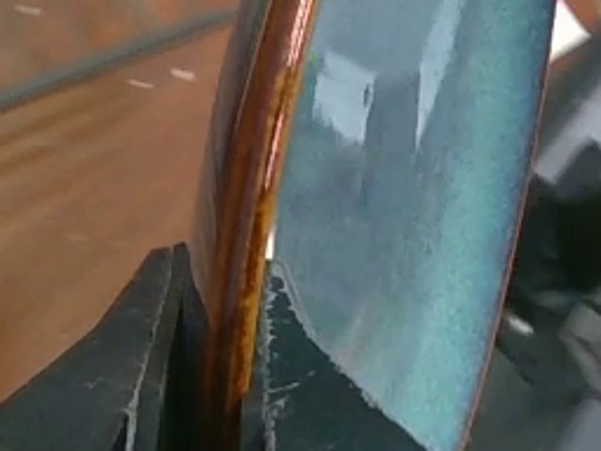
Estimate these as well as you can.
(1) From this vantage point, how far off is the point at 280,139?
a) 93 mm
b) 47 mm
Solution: a) 93 mm
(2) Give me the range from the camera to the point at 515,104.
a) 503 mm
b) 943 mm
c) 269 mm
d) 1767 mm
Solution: c) 269 mm
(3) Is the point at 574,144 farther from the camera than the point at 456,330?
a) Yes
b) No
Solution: a) Yes
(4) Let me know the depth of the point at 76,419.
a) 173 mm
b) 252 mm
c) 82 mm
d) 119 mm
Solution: c) 82 mm
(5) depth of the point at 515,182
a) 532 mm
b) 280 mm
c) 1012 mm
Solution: b) 280 mm
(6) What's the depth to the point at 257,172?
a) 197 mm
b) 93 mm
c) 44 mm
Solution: b) 93 mm
